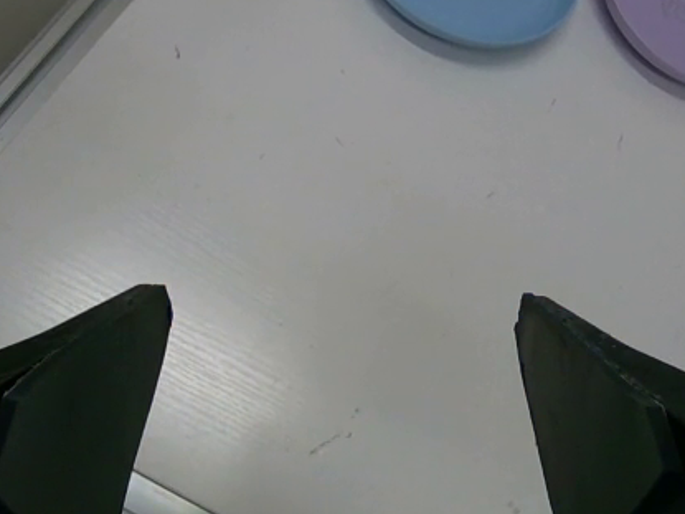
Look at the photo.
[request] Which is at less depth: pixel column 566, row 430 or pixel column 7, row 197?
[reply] Pixel column 566, row 430
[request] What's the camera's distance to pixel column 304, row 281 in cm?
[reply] Approximately 41.9 cm
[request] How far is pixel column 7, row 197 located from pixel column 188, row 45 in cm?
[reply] Approximately 15.5 cm
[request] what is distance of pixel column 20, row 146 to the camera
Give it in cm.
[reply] Approximately 40.3 cm
